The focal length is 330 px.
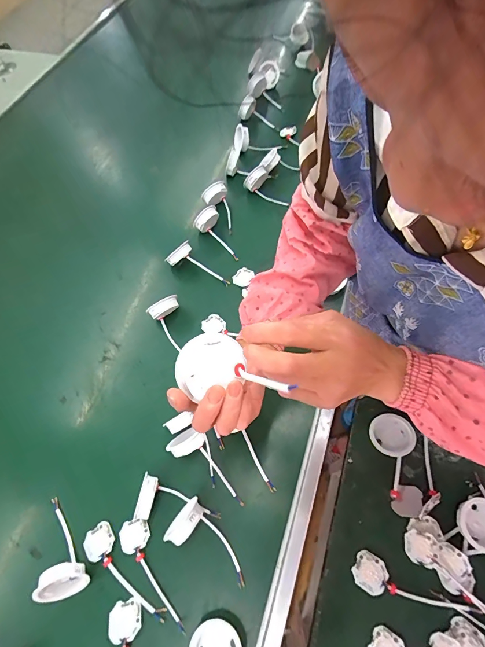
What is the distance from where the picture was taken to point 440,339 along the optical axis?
1.003 ft

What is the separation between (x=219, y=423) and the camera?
0.315 metres

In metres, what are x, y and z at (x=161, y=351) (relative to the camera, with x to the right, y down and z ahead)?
(-0.173, 0.060, 0.694)

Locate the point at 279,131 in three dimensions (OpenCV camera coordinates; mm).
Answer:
(115, -592, 1001)

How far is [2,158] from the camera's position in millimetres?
1163

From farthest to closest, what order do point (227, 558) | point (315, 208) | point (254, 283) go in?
point (227, 558)
point (254, 283)
point (315, 208)

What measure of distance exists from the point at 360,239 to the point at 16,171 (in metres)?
1.429

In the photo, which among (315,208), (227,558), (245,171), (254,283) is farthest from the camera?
(245,171)

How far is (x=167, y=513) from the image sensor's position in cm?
54.5

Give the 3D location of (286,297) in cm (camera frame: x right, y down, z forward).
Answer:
(5.5, -3.3, 41.3)

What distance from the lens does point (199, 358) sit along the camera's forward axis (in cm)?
31.5

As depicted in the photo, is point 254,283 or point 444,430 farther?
point 254,283

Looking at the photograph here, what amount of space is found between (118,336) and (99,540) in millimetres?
377

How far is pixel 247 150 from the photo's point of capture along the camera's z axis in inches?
36.27

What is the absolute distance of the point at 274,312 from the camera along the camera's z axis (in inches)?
16.43

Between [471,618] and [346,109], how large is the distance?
66.4 centimetres

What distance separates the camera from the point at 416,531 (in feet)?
1.668

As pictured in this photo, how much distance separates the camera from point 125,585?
0.502m

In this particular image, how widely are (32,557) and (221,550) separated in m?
0.314

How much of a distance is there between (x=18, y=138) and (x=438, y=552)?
1711 millimetres

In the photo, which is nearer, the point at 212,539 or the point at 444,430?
the point at 444,430

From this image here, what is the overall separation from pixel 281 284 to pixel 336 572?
0.457 meters

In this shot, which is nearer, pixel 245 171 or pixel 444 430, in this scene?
pixel 444 430
